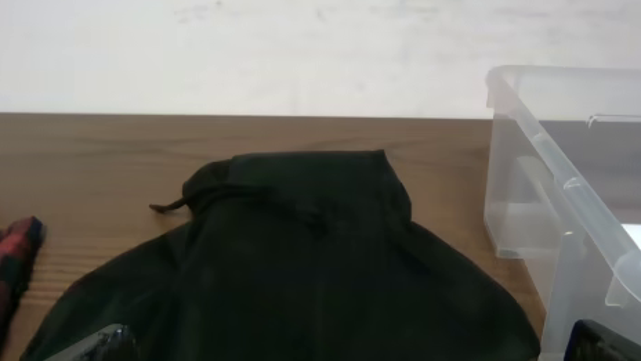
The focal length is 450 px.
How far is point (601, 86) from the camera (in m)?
0.36
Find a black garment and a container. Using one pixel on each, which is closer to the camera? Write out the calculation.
Black garment: at (310, 316), depth ≈ 28.4 cm
Container: at (633, 209), depth ≈ 42.7 cm
Depths: 28.4 < 42.7
Answer: black garment
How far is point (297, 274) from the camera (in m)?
0.31
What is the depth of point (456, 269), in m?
0.33
